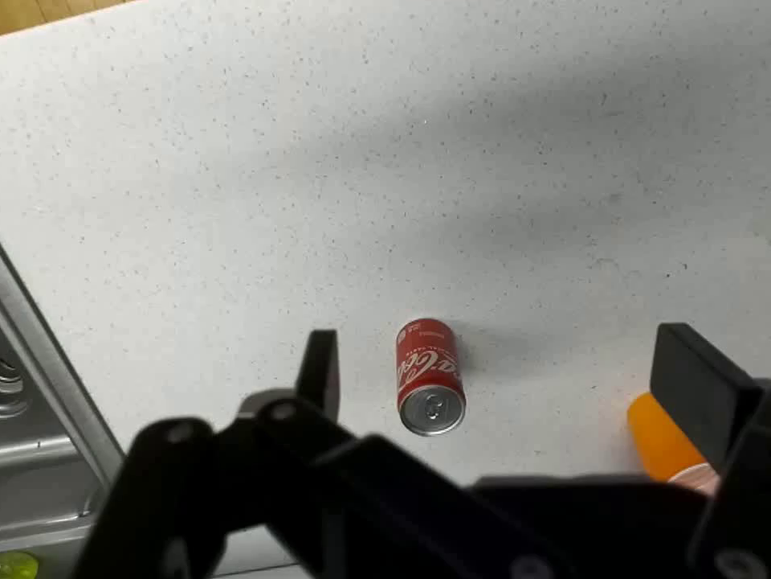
**Question:** Looking at the can, how wide is it? Measure in cm.
**Answer:** Approx. 5.2 centimetres

